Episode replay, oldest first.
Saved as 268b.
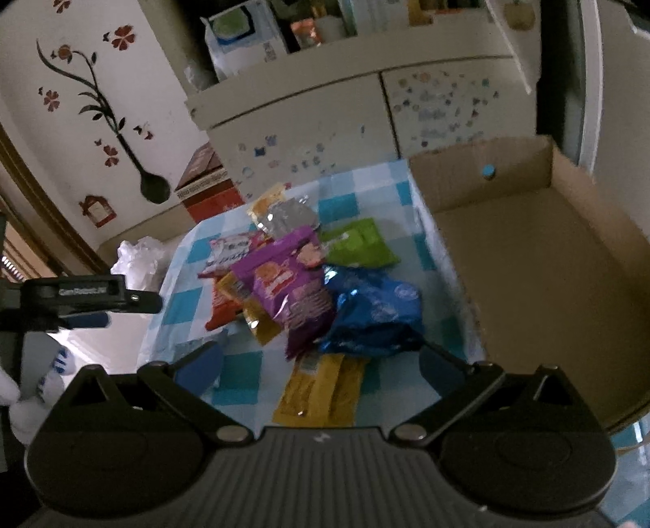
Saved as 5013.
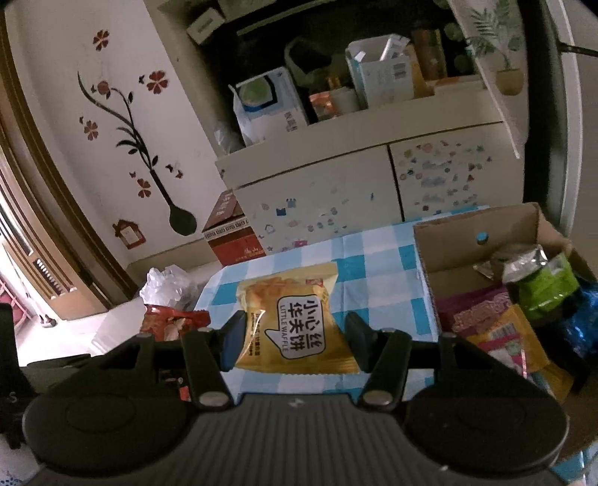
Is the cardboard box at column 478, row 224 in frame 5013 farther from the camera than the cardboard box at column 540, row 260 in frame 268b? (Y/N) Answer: Y.
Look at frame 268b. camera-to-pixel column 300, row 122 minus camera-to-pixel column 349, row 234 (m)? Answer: 0.054
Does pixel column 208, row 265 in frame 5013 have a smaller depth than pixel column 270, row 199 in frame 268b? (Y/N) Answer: N.
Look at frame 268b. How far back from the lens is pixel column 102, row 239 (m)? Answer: 1.091
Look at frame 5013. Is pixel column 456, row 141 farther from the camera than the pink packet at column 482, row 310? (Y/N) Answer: Y.
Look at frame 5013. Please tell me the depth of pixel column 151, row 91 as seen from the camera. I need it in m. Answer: 0.760
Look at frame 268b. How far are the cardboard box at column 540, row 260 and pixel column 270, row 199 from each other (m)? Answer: 0.349
